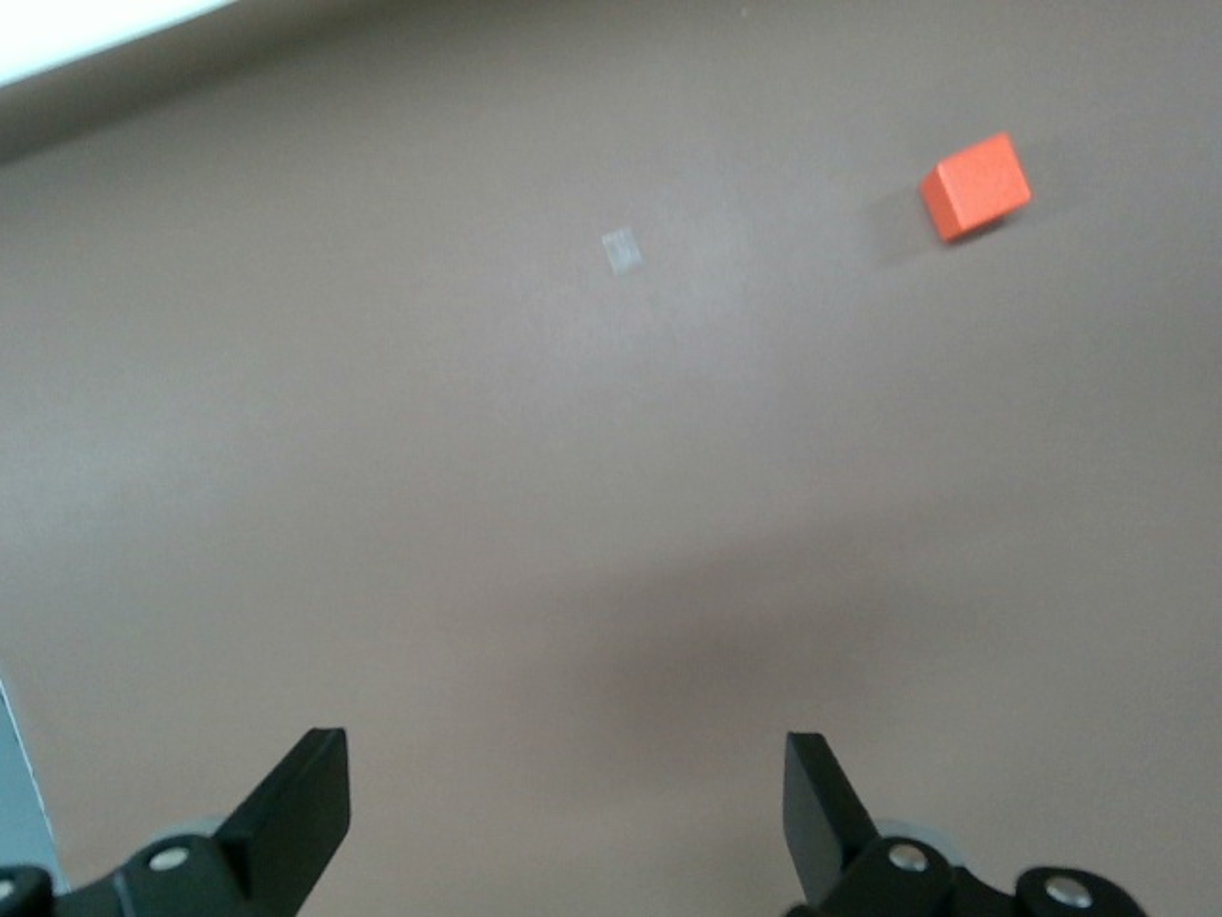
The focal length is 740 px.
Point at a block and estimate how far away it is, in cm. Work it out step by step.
Pixel: (978, 186)
Endpoints: (959, 153), (990, 221)
Size in the image = sqrt((990 - 959)^2 + (221 - 153)^2) = 75 px
True size ≈ 5.1 cm
Depth = focal length * true size / size in the image = 740 * 5.1 / 75 = 50.3 cm
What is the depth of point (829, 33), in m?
0.546
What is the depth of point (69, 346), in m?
0.656
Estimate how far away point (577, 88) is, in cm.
57.3
